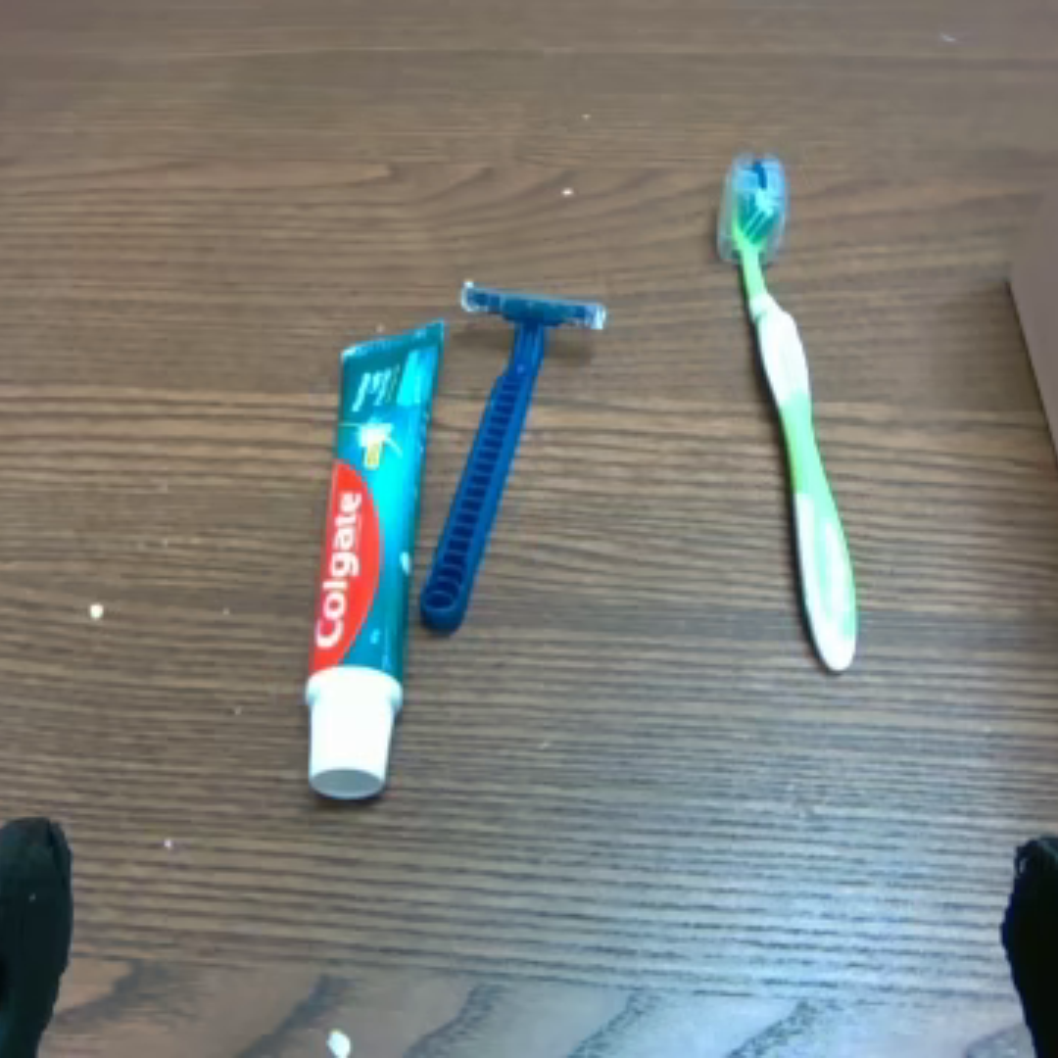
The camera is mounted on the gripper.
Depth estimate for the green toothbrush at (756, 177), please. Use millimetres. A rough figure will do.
Around 312 millimeters
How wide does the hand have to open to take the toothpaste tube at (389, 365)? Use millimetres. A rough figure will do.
Around 20 millimeters
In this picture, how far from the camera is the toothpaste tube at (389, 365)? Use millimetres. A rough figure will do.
Around 269 millimeters
